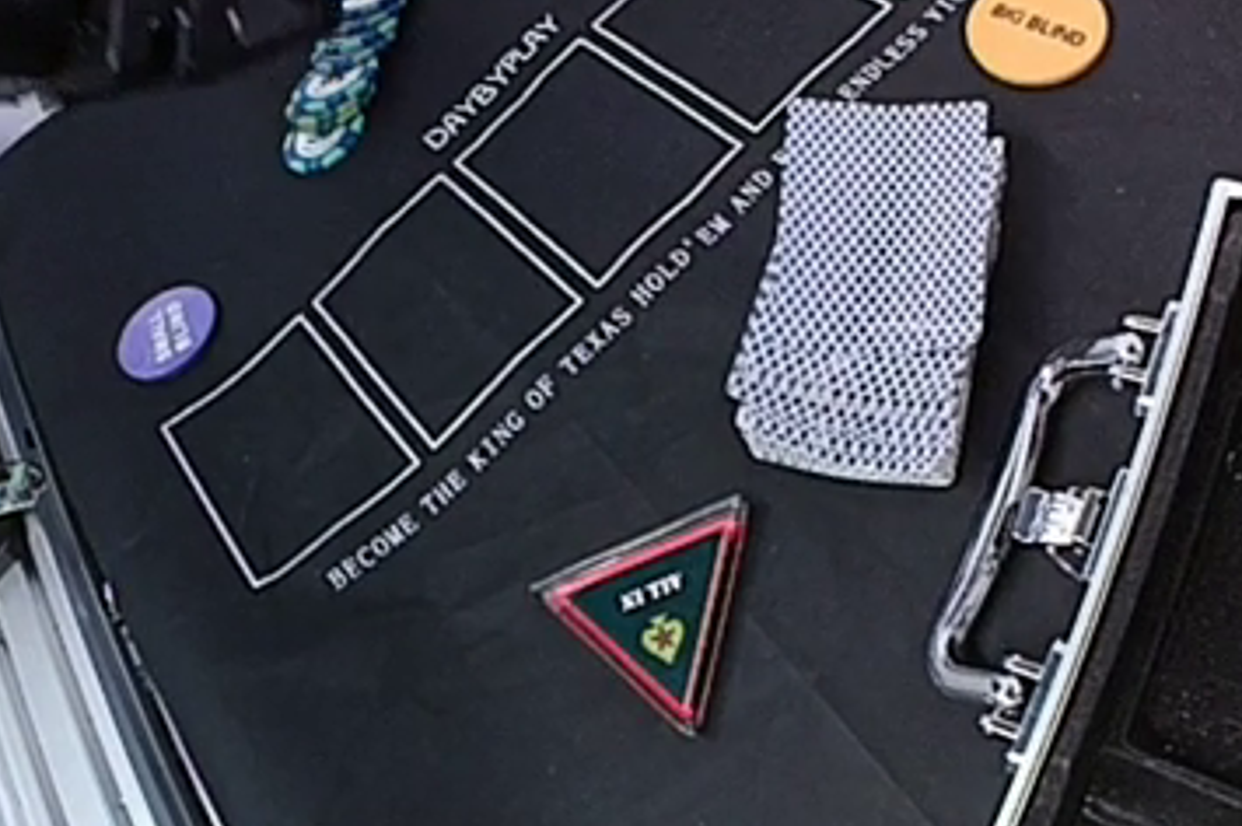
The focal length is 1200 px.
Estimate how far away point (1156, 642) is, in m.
0.254
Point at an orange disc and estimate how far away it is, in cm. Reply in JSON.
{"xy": [1040, 29], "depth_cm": 33.7}
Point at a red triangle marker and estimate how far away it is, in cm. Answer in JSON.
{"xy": [645, 600], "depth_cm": 34.0}
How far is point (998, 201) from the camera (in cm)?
32.4
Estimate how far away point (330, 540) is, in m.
0.404
